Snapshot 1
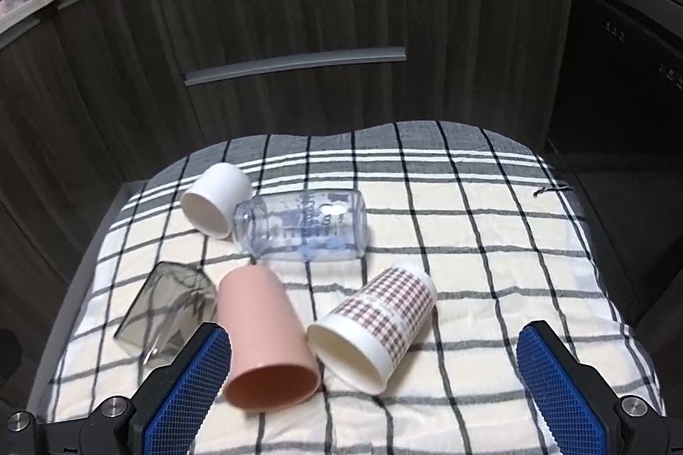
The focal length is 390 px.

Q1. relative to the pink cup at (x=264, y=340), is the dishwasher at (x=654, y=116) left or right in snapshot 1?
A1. right

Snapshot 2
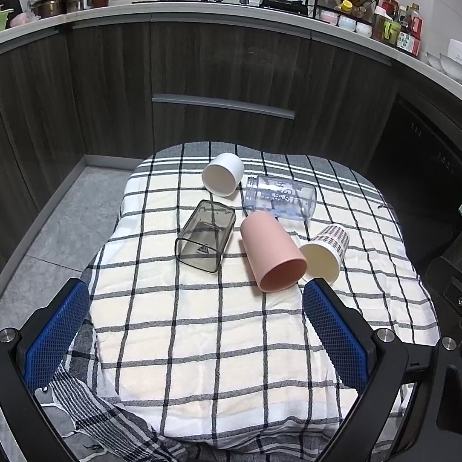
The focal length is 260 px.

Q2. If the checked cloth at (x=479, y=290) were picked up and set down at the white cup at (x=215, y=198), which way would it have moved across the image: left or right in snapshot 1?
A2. left

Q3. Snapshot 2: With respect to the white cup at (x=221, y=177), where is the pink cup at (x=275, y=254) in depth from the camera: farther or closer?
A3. closer

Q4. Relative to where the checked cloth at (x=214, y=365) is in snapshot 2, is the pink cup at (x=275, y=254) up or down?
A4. up

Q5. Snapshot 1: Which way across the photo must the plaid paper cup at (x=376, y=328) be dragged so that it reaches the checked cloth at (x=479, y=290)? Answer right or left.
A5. right

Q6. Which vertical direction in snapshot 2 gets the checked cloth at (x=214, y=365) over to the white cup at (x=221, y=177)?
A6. up

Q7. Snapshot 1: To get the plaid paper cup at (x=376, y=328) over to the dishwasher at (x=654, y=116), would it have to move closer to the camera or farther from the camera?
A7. farther

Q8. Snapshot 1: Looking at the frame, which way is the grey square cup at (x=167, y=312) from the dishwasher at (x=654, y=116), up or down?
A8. down

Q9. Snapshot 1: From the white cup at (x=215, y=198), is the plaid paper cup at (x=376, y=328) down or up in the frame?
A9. down

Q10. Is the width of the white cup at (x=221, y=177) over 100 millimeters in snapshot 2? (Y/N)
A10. N

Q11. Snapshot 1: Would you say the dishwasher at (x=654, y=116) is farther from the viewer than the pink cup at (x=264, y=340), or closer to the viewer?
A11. farther

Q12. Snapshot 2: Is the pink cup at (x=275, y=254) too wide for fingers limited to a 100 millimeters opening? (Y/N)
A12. N

